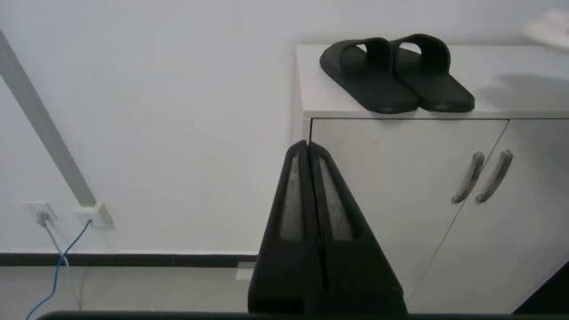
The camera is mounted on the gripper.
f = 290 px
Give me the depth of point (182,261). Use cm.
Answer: It's roughly 88.8 centimetres from the lens.
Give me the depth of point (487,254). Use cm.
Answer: It's roughly 48.0 centimetres from the lens.
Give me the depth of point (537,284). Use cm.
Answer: It's roughly 53.6 centimetres from the lens.
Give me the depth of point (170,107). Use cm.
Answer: It's roughly 58.7 centimetres from the lens.
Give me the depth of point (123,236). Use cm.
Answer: It's roughly 82.6 centimetres from the lens.
